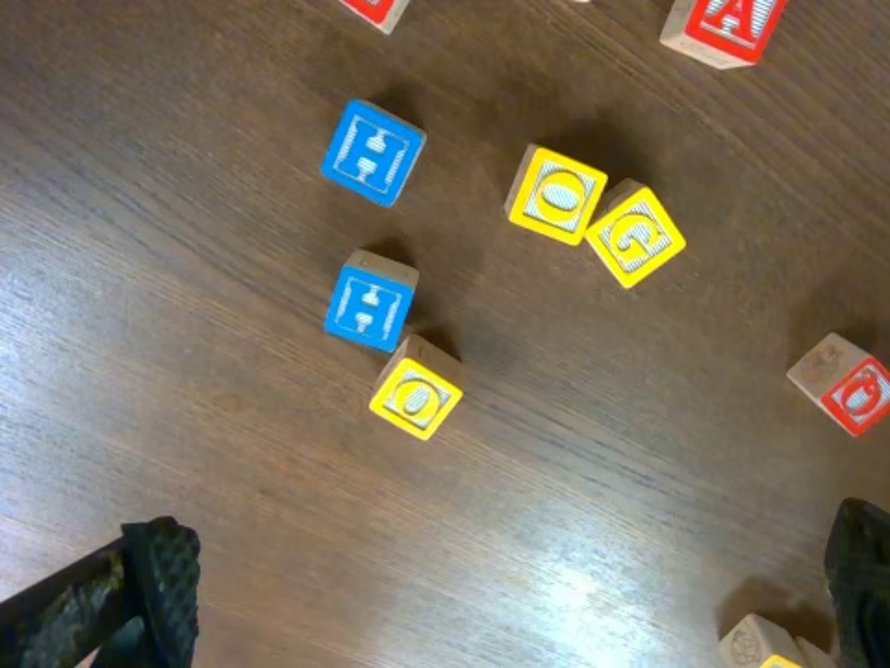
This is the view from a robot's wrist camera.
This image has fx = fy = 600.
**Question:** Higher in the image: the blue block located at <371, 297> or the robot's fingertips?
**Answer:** The blue block located at <371, 297>

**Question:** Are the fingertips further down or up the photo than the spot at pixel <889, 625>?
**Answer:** Up

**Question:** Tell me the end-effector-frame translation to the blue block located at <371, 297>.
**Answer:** 4.9 cm to the left, 2.1 cm down and 15.5 cm forward

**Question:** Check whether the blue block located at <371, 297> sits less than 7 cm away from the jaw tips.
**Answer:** No

